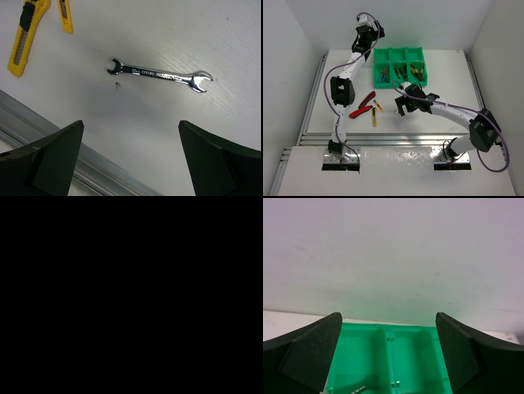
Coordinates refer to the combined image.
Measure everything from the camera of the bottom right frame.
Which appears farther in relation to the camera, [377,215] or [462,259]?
[462,259]

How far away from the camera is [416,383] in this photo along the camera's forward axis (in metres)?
0.379

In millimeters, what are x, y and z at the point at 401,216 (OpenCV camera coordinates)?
(10, -109, 211)

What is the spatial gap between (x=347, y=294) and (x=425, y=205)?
0.726ft

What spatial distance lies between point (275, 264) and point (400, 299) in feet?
0.792

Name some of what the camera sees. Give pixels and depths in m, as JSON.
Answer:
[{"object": "tray", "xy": [385, 329], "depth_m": 0.355}]

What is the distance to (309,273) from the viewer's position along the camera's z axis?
0.277m

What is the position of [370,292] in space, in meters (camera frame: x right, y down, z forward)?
(-0.052, -0.013, 0.335)

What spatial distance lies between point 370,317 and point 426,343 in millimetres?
160

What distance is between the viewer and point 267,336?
0.315m

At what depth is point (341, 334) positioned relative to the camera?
0.359m

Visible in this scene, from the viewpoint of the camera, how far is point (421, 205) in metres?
0.202

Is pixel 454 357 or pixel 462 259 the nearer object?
pixel 454 357

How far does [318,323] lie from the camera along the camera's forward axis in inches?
4.36

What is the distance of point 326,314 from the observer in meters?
0.388

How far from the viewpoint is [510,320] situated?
0.546 meters

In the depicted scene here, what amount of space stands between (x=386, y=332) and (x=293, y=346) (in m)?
0.277

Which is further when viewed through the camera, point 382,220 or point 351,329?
point 351,329
